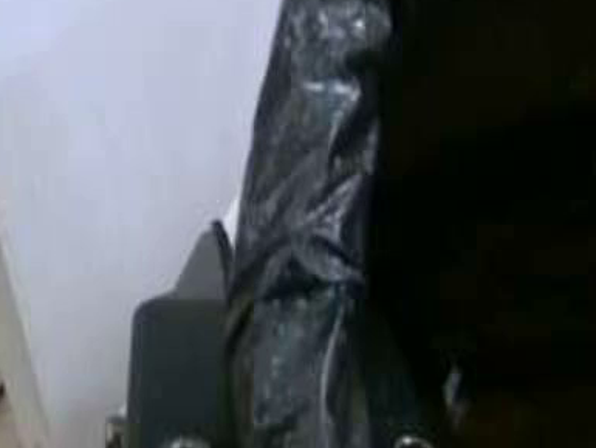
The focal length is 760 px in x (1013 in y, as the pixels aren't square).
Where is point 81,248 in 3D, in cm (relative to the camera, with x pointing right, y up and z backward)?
(-8.1, -0.7, -28.0)

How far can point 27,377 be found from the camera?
0.287 metres

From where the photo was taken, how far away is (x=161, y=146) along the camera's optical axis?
1.012 feet

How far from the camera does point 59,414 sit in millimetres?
307

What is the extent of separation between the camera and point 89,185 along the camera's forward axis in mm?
271

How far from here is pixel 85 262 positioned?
28.6 cm

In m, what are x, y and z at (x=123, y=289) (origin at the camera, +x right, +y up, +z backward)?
(-0.075, -0.021, -0.320)

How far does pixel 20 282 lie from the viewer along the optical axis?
0.829 feet

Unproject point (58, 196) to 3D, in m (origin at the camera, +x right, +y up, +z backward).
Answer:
(-0.083, 0.007, -0.257)

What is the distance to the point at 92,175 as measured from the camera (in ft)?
0.887

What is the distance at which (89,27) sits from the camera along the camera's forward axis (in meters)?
0.242

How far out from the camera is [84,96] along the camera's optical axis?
0.251 m
